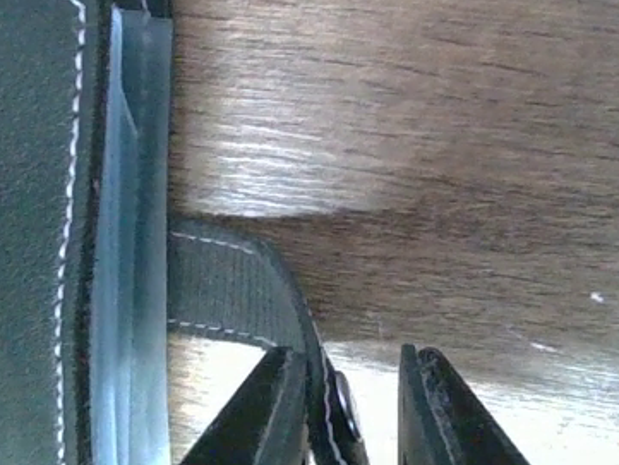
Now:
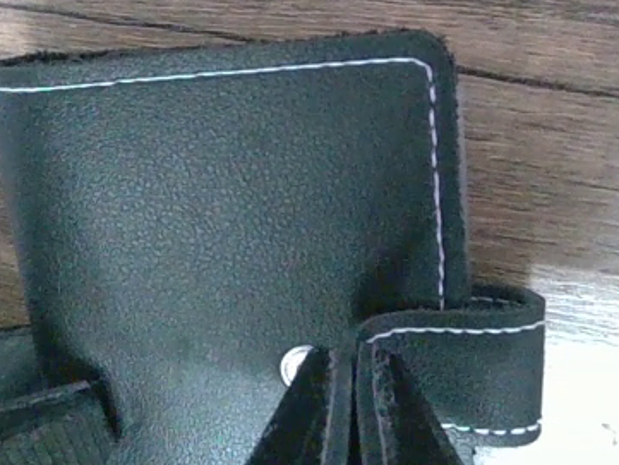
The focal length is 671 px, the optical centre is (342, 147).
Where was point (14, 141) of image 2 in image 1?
out of view
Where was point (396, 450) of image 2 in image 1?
on the gripper
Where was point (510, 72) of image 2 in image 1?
out of view
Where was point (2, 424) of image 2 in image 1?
moved
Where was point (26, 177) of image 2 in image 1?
out of view
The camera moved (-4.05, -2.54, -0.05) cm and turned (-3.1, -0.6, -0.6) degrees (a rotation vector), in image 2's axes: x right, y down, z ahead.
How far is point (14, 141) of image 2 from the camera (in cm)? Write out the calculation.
Same point in image 1: out of view, so can't triangulate
Depth by eye ≈ 10.6 cm
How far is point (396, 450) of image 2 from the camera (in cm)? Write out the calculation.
Same point in image 1: it moves with the camera, so can't triangulate
Depth by eye ≈ 6.5 cm
